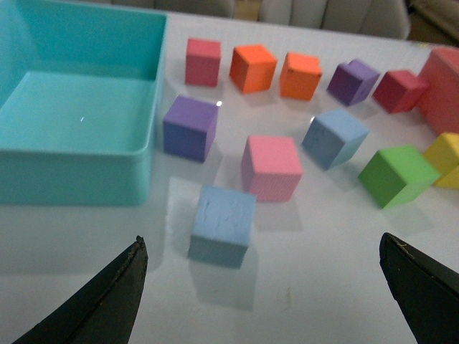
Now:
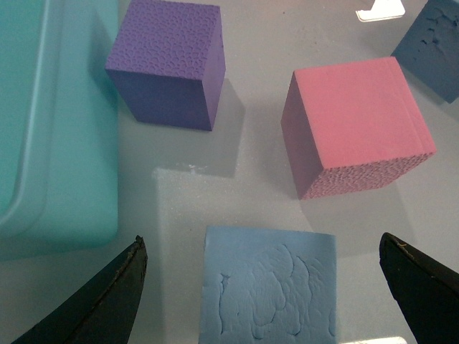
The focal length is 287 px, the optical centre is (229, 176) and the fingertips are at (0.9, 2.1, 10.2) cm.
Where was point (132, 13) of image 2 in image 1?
[177, 101]
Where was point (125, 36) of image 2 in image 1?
[173, 109]
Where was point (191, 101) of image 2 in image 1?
[198, 143]
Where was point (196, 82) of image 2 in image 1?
[204, 132]
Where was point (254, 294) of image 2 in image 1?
[219, 209]
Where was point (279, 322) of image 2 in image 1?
[228, 220]
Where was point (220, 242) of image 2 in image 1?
[208, 191]
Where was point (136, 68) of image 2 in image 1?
[177, 122]
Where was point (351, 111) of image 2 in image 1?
[270, 154]
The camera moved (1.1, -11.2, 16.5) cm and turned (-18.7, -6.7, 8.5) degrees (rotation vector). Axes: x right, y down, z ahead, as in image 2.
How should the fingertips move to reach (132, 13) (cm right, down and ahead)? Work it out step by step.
Match in image 1: (177, 101)
Lens distortion: small
Corrected for the turn = (177, 101) rotated by (18.7, 6.7, -8.5) degrees = (187, -2)
Shift in x = 187 − 132 = 55 px
Pixels from centre = 187 − 229 = -42 px
Depth = (focal length × move right − pixels from centre × move ahead) ÷ shift = (287 × 1.1 − (-42) × 16.5) ÷ 55 = (315.7 − (-693)) ÷ 55 = 1008.7 ÷ 55 = 18.3 cm
Right of the camera ≈ -6.3 cm
Down from the camera ≈ -10.5 cm
From the fingertips = (right, down, depth) − fingertips = (-6.3, -10.5, 18.3) − (0.9, 2.1, 10.2) = (-7.2, -12.6, 8.1) cm
Would the fingertips close on that exact spot? no
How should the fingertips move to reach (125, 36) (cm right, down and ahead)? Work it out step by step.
Match in image 1: (173, 109)
Lens distortion: small
Corrected for the turn = (173, 109) rotated by (18.7, 6.7, -8.5) degrees = (184, 9)
Shift in x = 184 − 125 = 59 px
Pixels from centre = 184 − 229 = -45 px
Depth = (focal length × move right − pixels from centre × move ahead) ÷ shift = (287 × 1.1 − (-45) × 16.5) ÷ 59 = (315.7 − (-742.5)) ÷ 59 = 1058.2 ÷ 59 = 17.9 cm
Right of the camera = (x − centre x) × depth ÷ focal length = (125 − 229) × 17.9 ÷ 287 = -6.5 cm
Down from the camera = (y − centre y) × depth ÷ focal length = (36 − 176) × 17.9 ÷ 287 = -8.7 cm
From the fingertips = (right, down, depth) − fingertips = (-6.5, -8.7, 17.9) − (0.9, 2.1, 10.2) = (-7.4, -10.8, 7.7) cm
Would the fingertips close on that exact spot? no
